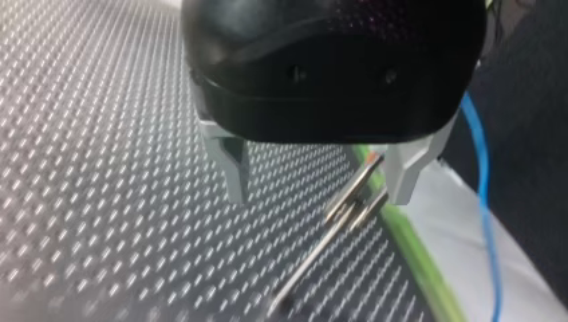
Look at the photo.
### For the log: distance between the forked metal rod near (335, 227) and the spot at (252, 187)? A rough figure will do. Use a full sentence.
Between the forked metal rod near (335, 227) and the spot at (252, 187), the distance is 179 mm.

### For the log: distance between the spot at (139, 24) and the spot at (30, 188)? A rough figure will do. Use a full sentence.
Between the spot at (139, 24) and the spot at (30, 188), the distance is 414 mm.

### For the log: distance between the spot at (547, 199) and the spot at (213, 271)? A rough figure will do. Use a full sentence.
Between the spot at (547, 199) and the spot at (213, 271), the distance is 676 mm.

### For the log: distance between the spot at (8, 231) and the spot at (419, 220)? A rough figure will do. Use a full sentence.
Between the spot at (8, 231) and the spot at (419, 220), the distance is 497 mm.

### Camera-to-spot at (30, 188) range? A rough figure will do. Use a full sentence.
Measured from the camera, the spot at (30, 188) is 309 mm away.

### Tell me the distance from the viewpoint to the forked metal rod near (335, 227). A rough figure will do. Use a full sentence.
In camera coordinates, the forked metal rod near (335, 227) has a depth of 288 mm.

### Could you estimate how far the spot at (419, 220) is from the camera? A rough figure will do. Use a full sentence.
The distance from the camera to the spot at (419, 220) comes out to 593 mm.

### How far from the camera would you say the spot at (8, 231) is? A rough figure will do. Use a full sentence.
As far as I can tell, the spot at (8, 231) is 273 mm from the camera.

